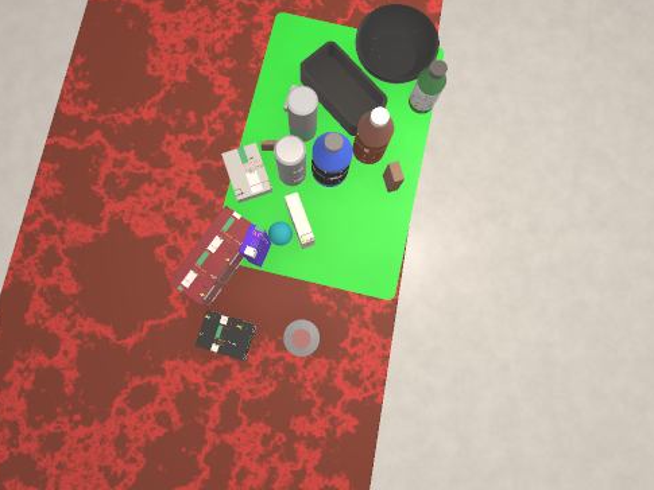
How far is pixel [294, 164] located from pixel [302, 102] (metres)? approx. 0.11m
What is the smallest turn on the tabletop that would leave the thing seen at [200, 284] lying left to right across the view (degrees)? approx. 55 degrees
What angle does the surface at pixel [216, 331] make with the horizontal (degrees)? approx. 0 degrees
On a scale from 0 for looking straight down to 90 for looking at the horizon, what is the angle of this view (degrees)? approx. 9 degrees
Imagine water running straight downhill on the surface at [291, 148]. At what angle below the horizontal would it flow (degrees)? approx. 0 degrees
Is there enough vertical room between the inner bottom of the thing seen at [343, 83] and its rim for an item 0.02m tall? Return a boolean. true
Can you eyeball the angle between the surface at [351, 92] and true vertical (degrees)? approx. 90 degrees
